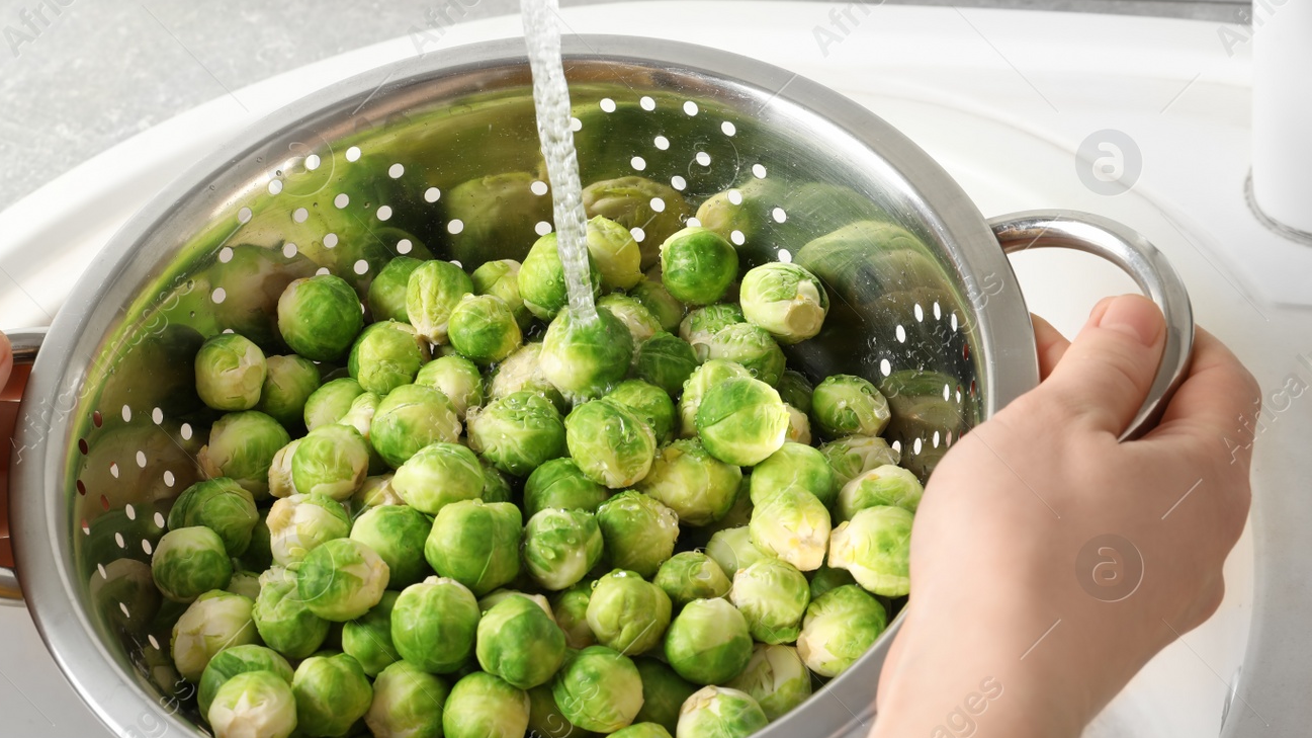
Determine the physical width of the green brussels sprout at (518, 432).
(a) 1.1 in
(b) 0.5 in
(a) 1.1 in

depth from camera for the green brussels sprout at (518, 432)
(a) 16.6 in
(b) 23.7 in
(b) 23.7 in

